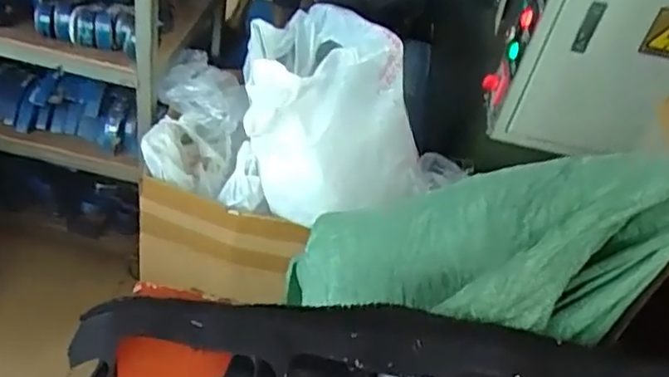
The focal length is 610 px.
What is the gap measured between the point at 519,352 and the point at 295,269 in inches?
17.09

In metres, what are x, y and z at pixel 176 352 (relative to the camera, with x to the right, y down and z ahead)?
(-0.131, 0.136, 0.503)

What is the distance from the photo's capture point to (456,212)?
2.243ft

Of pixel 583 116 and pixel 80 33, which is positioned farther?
pixel 80 33

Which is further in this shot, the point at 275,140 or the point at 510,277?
the point at 275,140

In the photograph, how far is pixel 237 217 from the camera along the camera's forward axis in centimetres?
122.8

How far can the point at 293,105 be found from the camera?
105.1 centimetres

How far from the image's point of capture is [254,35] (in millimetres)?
1338

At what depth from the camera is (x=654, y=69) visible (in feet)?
3.13

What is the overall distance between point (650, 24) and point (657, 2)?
1.46 inches

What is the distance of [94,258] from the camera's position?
1607 mm

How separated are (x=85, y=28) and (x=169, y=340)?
885 millimetres

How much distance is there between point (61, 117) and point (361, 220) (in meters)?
0.94

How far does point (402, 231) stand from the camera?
2.473 ft

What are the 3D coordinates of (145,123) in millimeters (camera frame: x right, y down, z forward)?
(-445, -154, 1432)

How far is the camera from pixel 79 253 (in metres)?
1.60

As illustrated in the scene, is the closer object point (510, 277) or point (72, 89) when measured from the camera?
point (510, 277)

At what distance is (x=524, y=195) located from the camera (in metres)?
0.59

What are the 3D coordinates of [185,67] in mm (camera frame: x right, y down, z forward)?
(-319, -258, 1299)

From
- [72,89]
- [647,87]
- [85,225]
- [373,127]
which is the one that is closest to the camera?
[647,87]

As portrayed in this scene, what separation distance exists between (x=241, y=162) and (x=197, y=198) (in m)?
0.12

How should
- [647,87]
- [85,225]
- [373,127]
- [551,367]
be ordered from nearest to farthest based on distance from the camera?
[551,367] → [647,87] → [373,127] → [85,225]

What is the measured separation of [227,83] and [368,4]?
1338 mm
